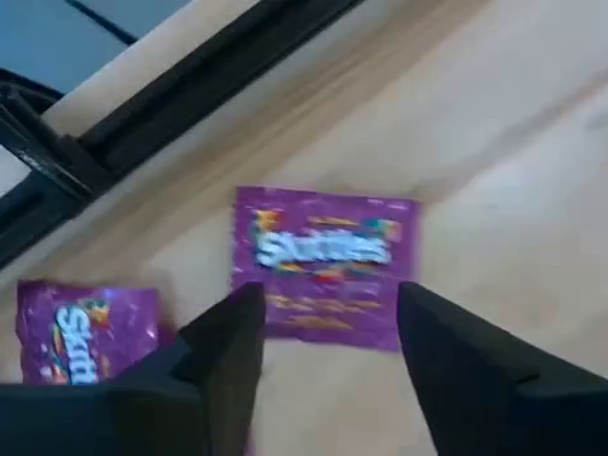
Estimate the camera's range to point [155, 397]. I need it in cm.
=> About 4.2cm from the camera.
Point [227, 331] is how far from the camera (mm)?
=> Point [227, 331] sits about 74mm away.
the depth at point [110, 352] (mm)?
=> About 192mm.
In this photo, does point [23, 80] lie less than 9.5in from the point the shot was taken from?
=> yep
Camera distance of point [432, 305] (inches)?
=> It's about 3.5in away.
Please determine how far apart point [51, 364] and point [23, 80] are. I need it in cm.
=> They're about 13.4cm apart.
